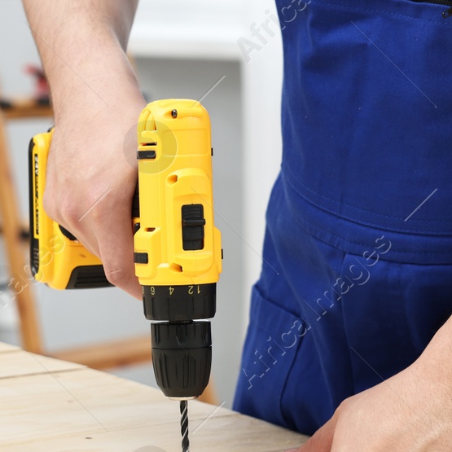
The real-world distance between the drill bit at (185, 442) and the drill chuck at (181, 336) is approximately 7.1 cm.
The distance between the lens and the drill bit at (185, 442) is 118.1 cm.
The image puts the pocket zipper at (436, 0) at a depth of 117.9 cm.
The range from the camera to the drill chuck at (181, 336) is 117.4 cm.
In this image, the depth of the overall chest pocket at (392, 73) is roughly 120.4 cm.
Measured from the camera, the closer of the spot at pixel (95, 15) and the spot at pixel (192, 137) is the spot at pixel (192, 137).
